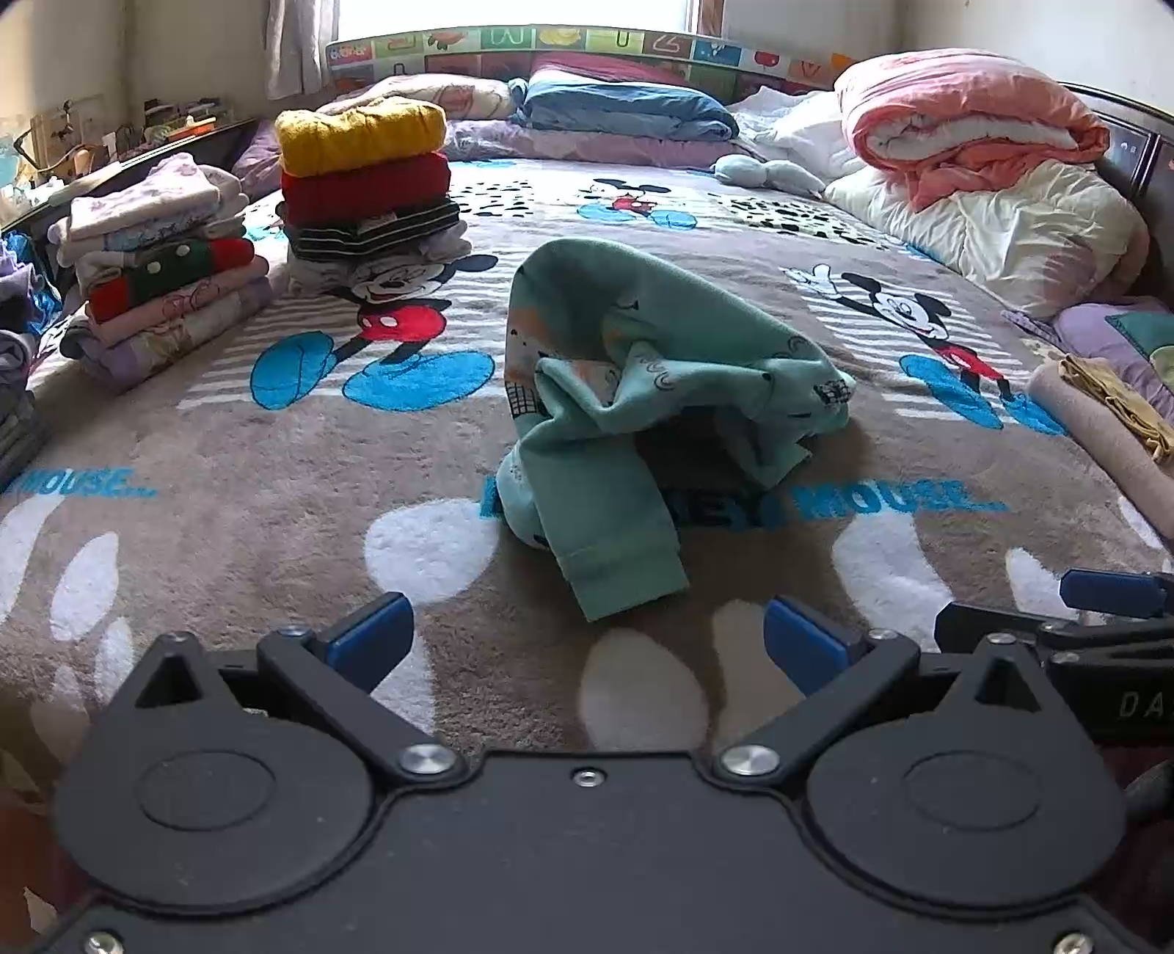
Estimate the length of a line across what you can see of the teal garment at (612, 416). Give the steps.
True span ≈ 16.1 cm
Opposite edges: (508, 523), (731, 295)
Span in the image = √((731 − 508)² + (523 − 295)²) = 319 px
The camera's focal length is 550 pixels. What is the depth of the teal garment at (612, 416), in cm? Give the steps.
Distance = focal length × true span / span in the image = 550 × 16.1 / 319 = 27.8 cm
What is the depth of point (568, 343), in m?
0.300
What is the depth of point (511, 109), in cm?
118.6
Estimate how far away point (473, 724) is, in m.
0.210
